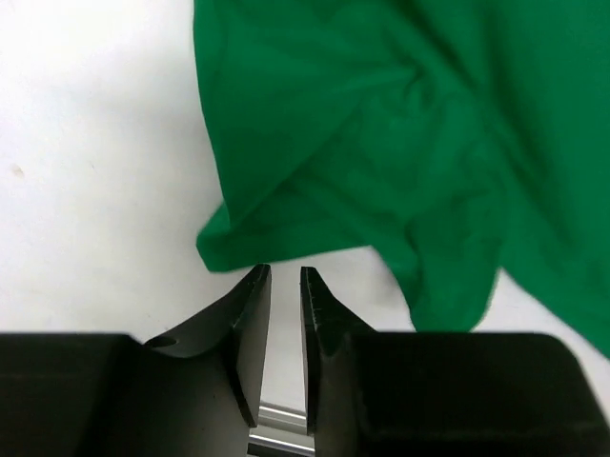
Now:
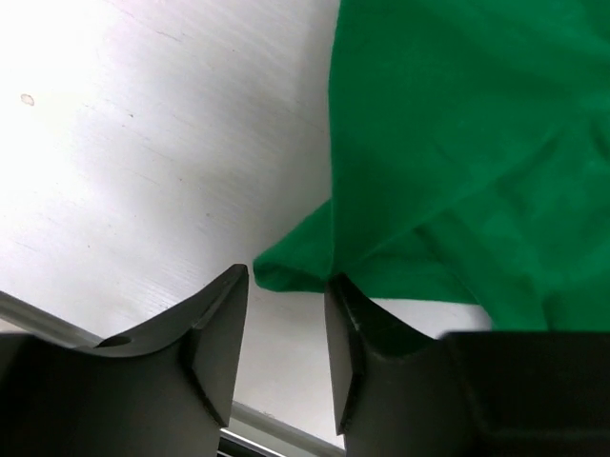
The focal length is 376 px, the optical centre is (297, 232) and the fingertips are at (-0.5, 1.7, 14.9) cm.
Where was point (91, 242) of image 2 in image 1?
[81, 274]
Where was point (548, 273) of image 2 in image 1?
[403, 205]
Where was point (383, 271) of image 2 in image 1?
[296, 233]
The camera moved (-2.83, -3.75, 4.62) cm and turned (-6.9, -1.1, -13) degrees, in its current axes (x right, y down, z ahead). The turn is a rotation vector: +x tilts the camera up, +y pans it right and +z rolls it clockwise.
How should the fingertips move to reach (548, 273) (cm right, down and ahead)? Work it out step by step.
Same point in image 1: (403, 205)
Lens distortion: small
With the camera's turn undone = (403, 205) rotated by (6.9, 1.1, 13) degrees = (421, 185)
Disparity in x = 421 − 548 = -127 px
Pixels from centre = 421 − 297 = 124 px
Depth = (focal length × move right − pixels from centre × move ahead) / disparity = (376 × (-2.83) − 124 × 4.62) / (-127) = (-1064.08 − 572.88) / (-127) = -1636.96 / (-127) = 12.9 cm
Right of the camera ≈ 8.8 cm
Down from the camera ≈ 1.4 cm
Offset = (right, down, depth) − fingertips = (8.8, 1.4, 12.9) − (-0.5, 1.7, 14.9) = (9.3, -0.3, -2.0) cm
Would the fingertips close on that exact spot? no
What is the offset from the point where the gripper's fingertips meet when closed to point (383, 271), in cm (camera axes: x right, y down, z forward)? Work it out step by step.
Same point in image 1: (296, 233)
Lens distortion: small
With the camera's turn undone = (296, 233) rotated by (6.9, 1.1, 13) degrees = (308, 188)
Disparity in y = 188 − 271 = -83 px
Pixels from centre = 188 − 232 = -44 px
Depth = (focal length × move down − pixels from centre × move ahead) / disparity = (376 × (-3.75) − (-44) × 4.62) / (-83) = (-1410 − (-203.28)) / (-83) = -1206.72 / (-83) = 14.5 cm
Right of the camera = (x − centre x) × depth / focal length = (383 − 297) × 14.5 / 376 = 3.3 cm
Down from the camera = (y − centre y) × depth / focal length = (271 − 232) × 14.5 / 376 = 1.5 cm
Offset = (right, down, depth) − fingertips = (3.3, 1.5, 14.5) − (-0.5, 1.7, 14.9) = (3.8, -0.2, -0.4) cm
Would the fingertips close on that exact spot? maybe
